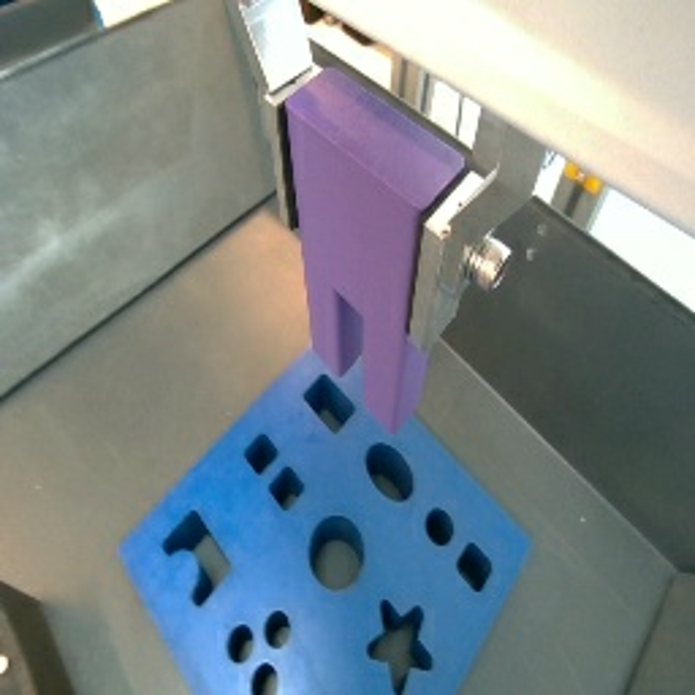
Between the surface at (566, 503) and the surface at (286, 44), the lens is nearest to the surface at (286, 44).
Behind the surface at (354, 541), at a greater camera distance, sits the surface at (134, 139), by 5.6 inches.
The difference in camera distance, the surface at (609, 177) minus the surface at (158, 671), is -10.2 inches.
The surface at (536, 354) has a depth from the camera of 15.6 inches.
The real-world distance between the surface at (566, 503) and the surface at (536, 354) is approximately 4.2 inches.
